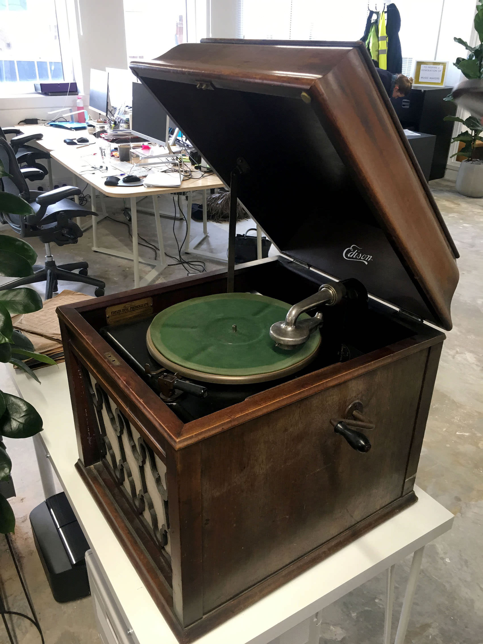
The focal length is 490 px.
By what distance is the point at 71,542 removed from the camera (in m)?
1.41

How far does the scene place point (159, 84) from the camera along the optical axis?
832 millimetres

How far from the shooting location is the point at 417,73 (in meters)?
6.15

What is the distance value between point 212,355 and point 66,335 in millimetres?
292

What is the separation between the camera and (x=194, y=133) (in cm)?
93

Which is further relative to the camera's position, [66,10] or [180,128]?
[66,10]

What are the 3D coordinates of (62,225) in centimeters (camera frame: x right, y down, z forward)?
(-112, -60, 308)

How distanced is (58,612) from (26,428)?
827mm

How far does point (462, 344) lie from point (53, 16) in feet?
15.9

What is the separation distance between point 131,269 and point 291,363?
124 inches

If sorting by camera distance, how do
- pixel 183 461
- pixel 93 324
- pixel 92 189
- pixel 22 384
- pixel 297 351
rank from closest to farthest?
pixel 183 461 < pixel 297 351 < pixel 93 324 < pixel 22 384 < pixel 92 189

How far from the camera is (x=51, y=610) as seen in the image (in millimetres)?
1474

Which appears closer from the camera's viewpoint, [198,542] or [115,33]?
[198,542]

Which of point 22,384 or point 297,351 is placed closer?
point 297,351

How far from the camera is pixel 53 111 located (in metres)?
4.99

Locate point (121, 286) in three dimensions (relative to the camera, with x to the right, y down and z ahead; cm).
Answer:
(-84, -24, 344)

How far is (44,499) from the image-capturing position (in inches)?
71.7

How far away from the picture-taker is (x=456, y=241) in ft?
14.0

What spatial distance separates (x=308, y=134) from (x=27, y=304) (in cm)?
61

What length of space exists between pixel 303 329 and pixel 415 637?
1.18m

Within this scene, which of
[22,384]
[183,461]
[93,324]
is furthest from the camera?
[22,384]

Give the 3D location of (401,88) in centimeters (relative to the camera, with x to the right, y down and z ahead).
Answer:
(163, -238, 502)

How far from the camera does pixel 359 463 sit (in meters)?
0.79
